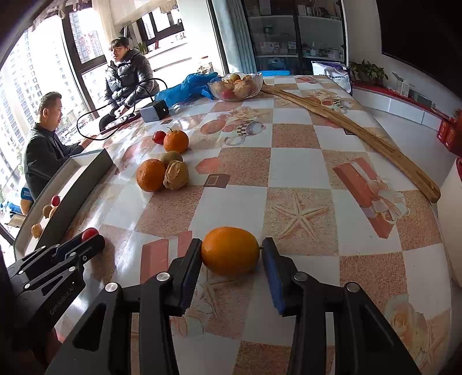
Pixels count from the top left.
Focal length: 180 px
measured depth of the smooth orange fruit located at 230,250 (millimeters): 101
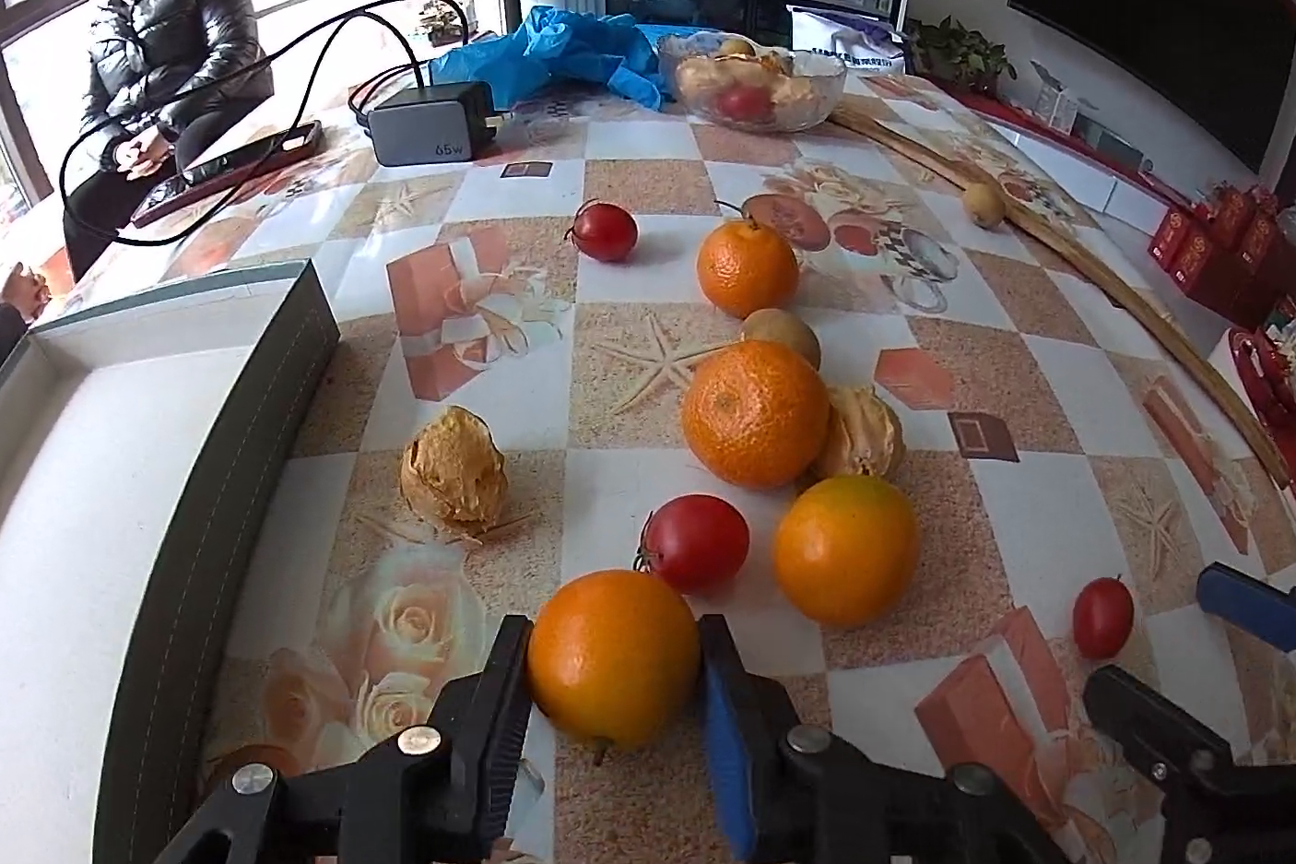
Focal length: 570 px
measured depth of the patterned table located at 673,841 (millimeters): 102
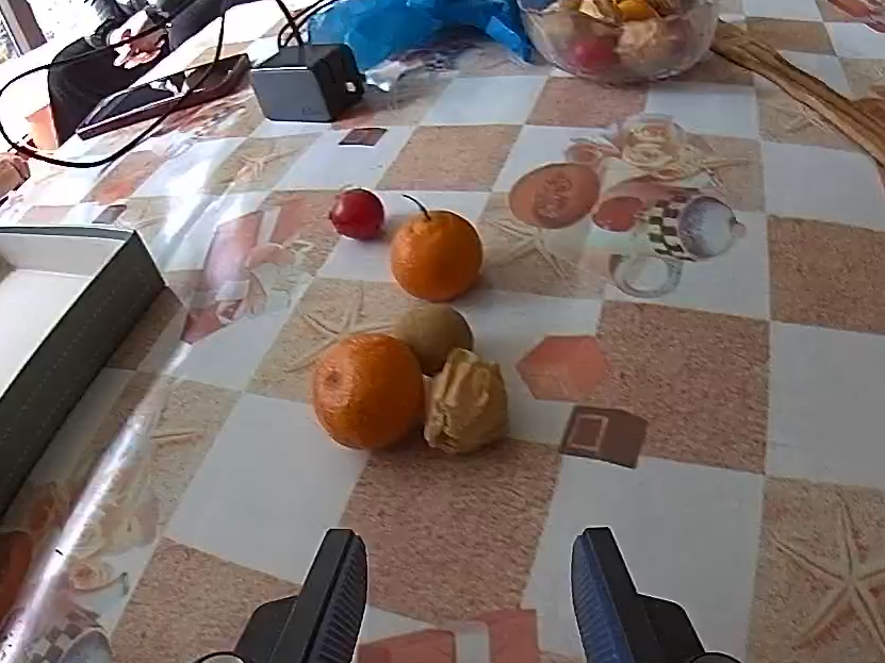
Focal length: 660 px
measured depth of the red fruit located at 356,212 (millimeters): 284
